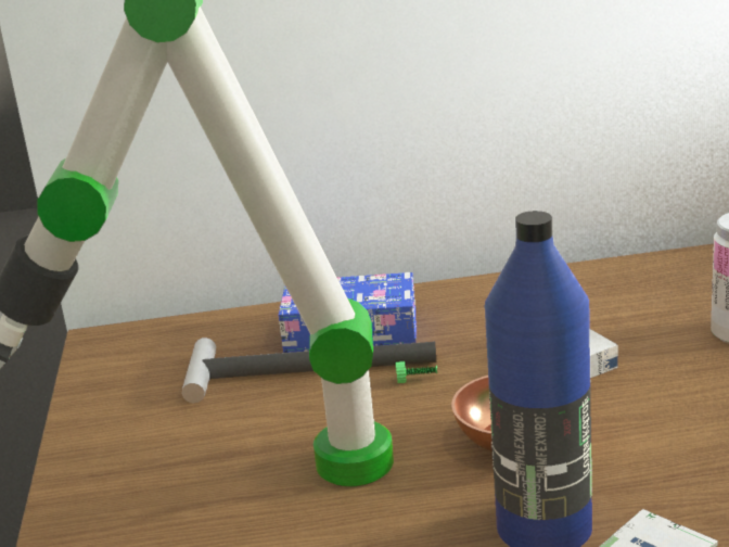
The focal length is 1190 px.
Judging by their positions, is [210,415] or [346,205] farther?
[346,205]

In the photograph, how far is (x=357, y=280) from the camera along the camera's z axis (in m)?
1.506

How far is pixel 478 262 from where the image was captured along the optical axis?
1668 mm

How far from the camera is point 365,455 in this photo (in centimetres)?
118.7

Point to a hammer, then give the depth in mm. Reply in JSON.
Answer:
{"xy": [282, 364], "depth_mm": 1407}

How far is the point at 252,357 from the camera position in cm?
141.4

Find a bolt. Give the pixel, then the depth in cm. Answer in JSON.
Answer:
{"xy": [412, 371], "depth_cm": 137.3}

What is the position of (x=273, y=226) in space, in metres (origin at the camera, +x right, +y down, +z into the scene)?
(-0.083, -0.043, 1.094)

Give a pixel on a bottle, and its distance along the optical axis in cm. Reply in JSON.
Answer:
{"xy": [539, 393], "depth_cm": 100.6}

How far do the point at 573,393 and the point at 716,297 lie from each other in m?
0.438

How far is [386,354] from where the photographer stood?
1.402 m

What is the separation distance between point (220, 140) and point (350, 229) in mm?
578

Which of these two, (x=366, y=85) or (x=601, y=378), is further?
(x=366, y=85)

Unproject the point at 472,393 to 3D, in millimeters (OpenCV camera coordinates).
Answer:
(115, 128, 1277)

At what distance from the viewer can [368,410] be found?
46.91 inches

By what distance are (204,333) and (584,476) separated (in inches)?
24.90

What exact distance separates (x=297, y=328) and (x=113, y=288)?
0.316 m

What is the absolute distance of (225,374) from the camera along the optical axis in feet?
4.637

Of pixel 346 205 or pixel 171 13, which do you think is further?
pixel 346 205

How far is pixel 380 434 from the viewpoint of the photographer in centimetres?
121.9
